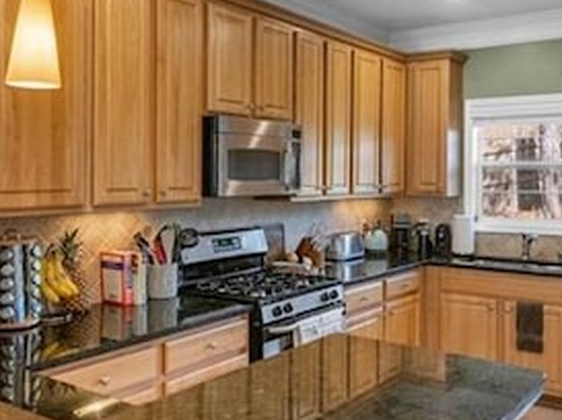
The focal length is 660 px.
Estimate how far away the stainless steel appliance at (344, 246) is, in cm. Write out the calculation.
Endpoints: (324, 246), (364, 247)
Real size ≈ 29.6 cm
Size in pixels = √((364 − 324)² + (247 − 246)²) = 40 px
Distance = focal length × real size / size in pixels = 660 × 29.6 / 40 = 488.4 cm
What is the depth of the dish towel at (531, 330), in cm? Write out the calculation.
Endpoints: (530, 301), (530, 353)
Real size ≈ 35.2 cm
Size in pixels = 353 − 301 = 52 px
Distance = focal length × real size / size in pixels = 660 × 35.2 / 52 = 446.8 cm
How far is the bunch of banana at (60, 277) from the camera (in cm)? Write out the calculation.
Endpoints: (49, 247), (82, 308)
Real size ≈ 30.6 cm
Size in pixels = √((82 − 49)² + (308 − 247)²) = 69 px
Distance = focal length × real size / size in pixels = 660 × 30.6 / 69 = 292.7 cm
